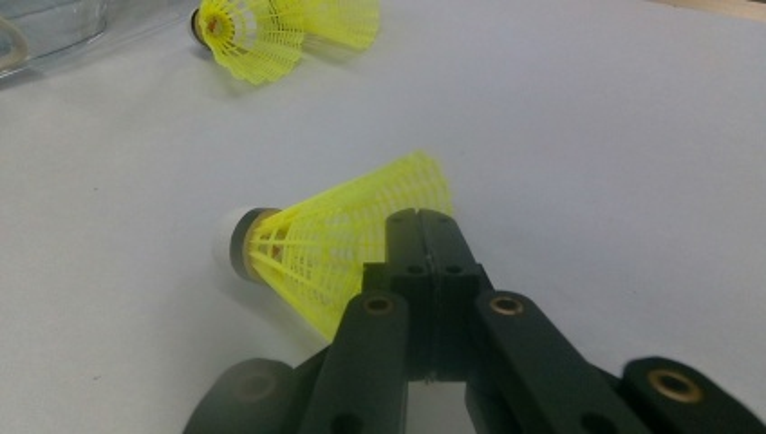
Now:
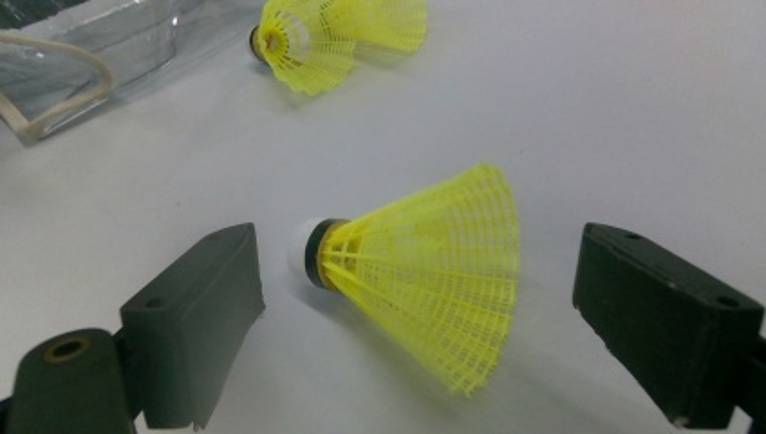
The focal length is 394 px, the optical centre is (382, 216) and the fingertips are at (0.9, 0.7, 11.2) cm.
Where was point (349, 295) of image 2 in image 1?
[274, 285]
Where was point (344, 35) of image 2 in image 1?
[293, 25]
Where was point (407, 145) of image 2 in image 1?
[349, 140]
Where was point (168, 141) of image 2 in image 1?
[91, 121]
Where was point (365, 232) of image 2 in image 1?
[295, 218]
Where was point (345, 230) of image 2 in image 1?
[276, 218]
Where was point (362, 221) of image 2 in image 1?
[293, 209]
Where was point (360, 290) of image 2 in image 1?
[285, 279]
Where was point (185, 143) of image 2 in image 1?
[110, 124]
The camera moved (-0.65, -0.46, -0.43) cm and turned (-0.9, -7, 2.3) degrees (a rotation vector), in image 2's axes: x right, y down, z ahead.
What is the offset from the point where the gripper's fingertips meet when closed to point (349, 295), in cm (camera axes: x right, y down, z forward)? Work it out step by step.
Match in image 1: (274, 285)
Lens distortion: small
With the camera's turn undone = (274, 285) rotated by (0.9, 7, -2.3) degrees = (327, 280)
Parallax in x = 327 − 349 = -22 px
Pixels from centre = 327 − 382 = -55 px
Depth = (focal length × move right − pixels from centre × move ahead) ÷ parallax = (394 × (-0.65) − (-55) × (-0.43)) ÷ (-22) = (-256.1 − 23.65) ÷ (-22) = -279.75 ÷ (-22) = 12.7 cm
Right of the camera = (x − centre x) × depth ÷ focal length = (349 − 382) × 12.7 ÷ 394 = -1.1 cm
Down from the camera = (y − centre y) × depth ÷ focal length = (295 − 216) × 12.7 ÷ 394 = 2.5 cm
From the fingertips = (right, down, depth) − fingertips = (-1.1, 2.5, 12.7) − (0.9, 0.7, 11.2) = (-2.0, 1.8, 1.5) cm
Would closing now pinch that exact spot? no
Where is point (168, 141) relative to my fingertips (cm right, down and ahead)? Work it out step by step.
Match in image 1: (91, 121)
Lens distortion: small, but the point shifts too little to triangulate reliably
Depth by eye ≈ 24.3 cm
Right of the camera = (x − centre x) × depth ÷ focal length = (168 − 382) × 24.3 ÷ 394 = -13.2 cm
Down from the camera = (y − centre y) × depth ÷ focal length = (141 − 216) × 24.3 ÷ 394 = -4.6 cm
From the fingertips = (right, down, depth) − fingertips = (-13.2, -4.6, 24.3) − (0.9, 0.7, 11.2) = (-14.1, -5.3, 13.1) cm
Would closing now pinch that exact spot? no
